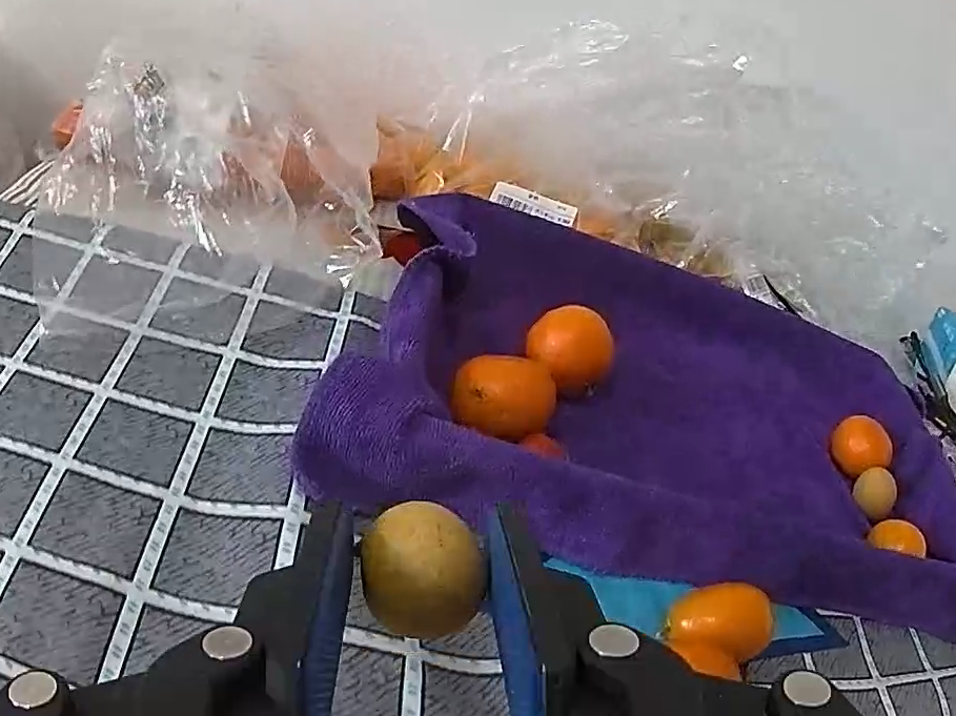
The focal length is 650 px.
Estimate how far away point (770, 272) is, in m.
0.412
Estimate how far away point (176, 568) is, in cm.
18.3
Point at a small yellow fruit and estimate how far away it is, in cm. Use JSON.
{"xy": [874, 490], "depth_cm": 27.3}
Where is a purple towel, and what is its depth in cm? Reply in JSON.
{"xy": [698, 471], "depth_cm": 27.8}
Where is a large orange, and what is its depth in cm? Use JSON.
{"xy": [500, 395], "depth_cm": 24.0}
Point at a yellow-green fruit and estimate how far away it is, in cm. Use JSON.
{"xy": [424, 561], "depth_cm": 10.2}
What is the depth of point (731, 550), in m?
0.216
